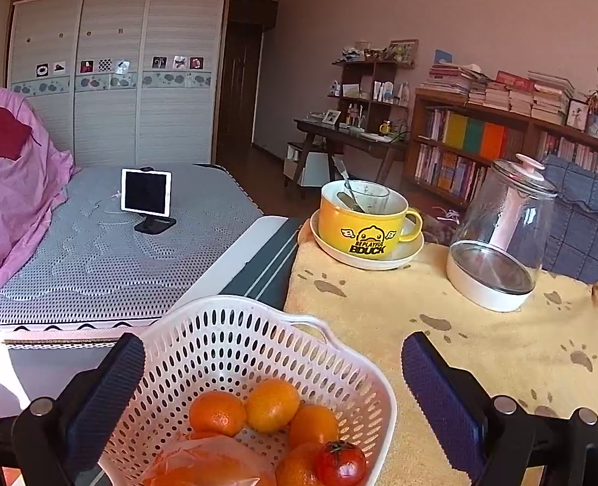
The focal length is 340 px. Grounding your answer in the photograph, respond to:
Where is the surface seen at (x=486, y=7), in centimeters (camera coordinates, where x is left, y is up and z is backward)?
(-115.2, 137.6, -137.8)

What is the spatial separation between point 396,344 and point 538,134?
4.642 feet

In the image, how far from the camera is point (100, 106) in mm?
2769

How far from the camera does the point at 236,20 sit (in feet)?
13.606

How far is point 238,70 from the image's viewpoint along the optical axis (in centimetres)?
485.9

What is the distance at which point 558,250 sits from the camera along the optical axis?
98.3 centimetres

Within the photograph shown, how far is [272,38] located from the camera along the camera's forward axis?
4481 mm

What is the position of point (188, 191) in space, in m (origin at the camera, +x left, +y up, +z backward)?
(0.584, 0.277, -1.700)

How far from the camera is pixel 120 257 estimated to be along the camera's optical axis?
3.326ft

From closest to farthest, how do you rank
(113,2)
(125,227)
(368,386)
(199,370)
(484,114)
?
(368,386)
(199,370)
(125,227)
(484,114)
(113,2)

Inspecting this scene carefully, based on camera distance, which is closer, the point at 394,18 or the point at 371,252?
the point at 371,252

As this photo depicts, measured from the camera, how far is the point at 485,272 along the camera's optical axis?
1.325 feet

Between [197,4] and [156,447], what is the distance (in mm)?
3723

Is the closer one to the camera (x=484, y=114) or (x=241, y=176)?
(x=484, y=114)

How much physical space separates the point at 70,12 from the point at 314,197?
3204 millimetres

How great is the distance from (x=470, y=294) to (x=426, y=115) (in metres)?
1.740

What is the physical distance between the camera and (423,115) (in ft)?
6.046

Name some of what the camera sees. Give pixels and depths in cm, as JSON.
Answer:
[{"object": "white basket", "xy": [360, 378], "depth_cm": 22.0}, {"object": "tomato", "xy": [341, 465], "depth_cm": 14.5}]
